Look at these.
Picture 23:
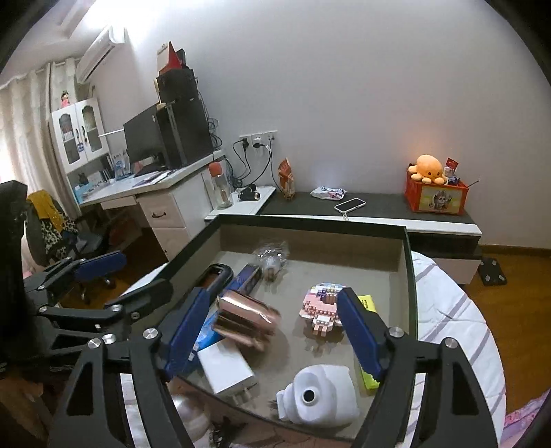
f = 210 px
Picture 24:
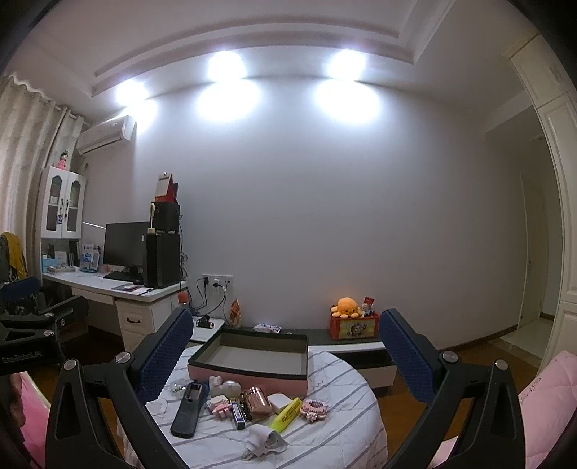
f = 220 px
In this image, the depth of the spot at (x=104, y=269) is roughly 156.7cm.
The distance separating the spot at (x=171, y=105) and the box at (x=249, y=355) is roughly 216.5cm.
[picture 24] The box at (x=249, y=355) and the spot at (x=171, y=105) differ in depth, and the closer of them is the box at (x=249, y=355).
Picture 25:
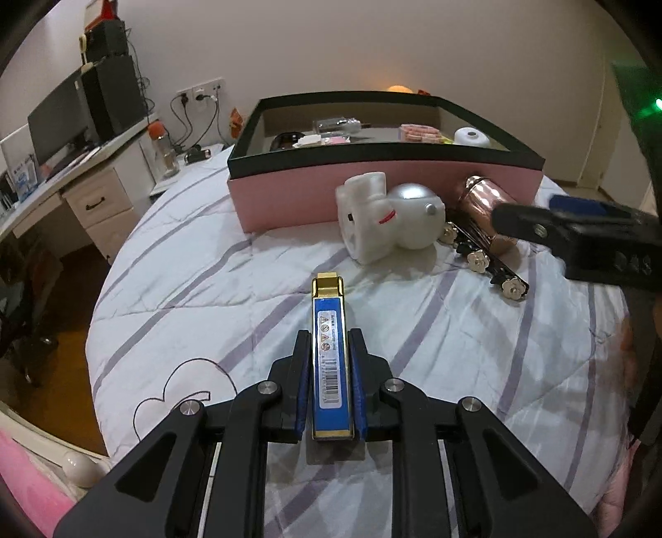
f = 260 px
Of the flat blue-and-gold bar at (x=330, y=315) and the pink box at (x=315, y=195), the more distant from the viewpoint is the pink box.
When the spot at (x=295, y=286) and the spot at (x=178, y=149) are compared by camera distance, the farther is the spot at (x=178, y=149).
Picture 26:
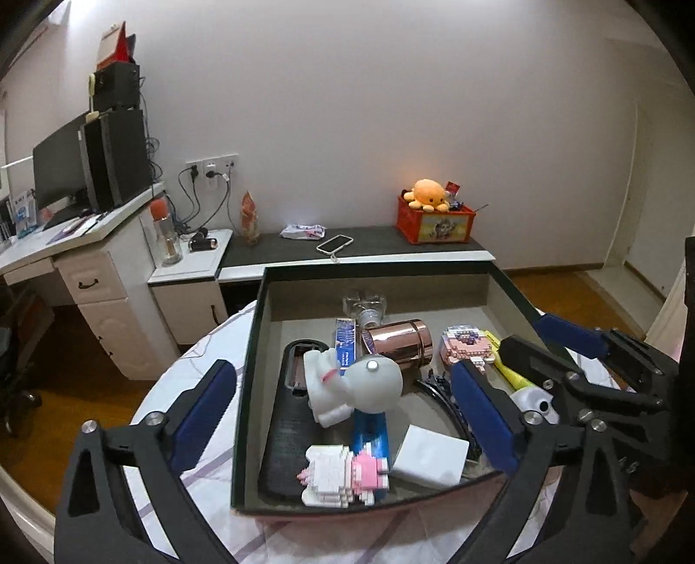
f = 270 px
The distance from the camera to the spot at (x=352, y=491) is 11.9cm.
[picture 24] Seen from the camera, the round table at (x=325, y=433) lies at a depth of 28.1cm.
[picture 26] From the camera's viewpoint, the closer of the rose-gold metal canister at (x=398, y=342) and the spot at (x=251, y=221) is the rose-gold metal canister at (x=398, y=342).
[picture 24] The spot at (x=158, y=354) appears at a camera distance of 7.2cm.
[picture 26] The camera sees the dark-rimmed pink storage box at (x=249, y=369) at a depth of 17.8cm.
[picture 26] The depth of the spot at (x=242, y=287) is 94.6cm.
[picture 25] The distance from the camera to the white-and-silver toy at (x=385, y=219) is 12.7cm.
